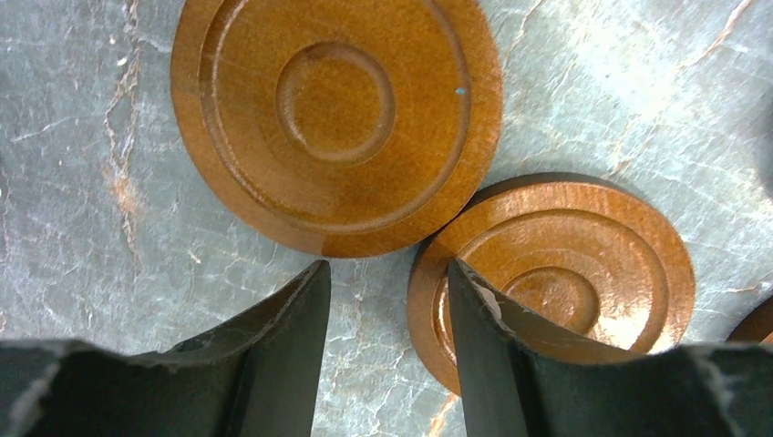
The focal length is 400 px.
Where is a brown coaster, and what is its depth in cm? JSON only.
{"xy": [336, 95], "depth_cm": 13.3}
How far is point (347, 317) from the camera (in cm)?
17.5
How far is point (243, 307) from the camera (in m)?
0.177
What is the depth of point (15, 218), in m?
0.167
